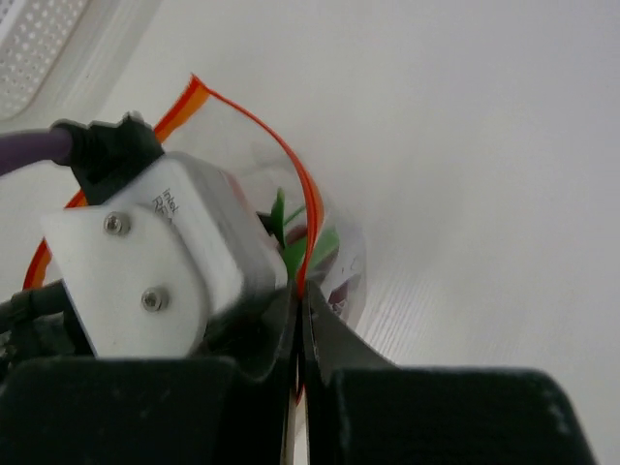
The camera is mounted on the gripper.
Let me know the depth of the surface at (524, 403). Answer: 3 cm
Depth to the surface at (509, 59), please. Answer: 39 cm
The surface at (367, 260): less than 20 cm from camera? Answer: no
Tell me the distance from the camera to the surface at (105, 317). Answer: 9 cm
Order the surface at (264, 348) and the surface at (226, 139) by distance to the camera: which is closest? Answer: the surface at (264, 348)
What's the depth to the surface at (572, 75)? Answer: 39 cm
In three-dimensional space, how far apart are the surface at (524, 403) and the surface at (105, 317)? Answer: 8 cm
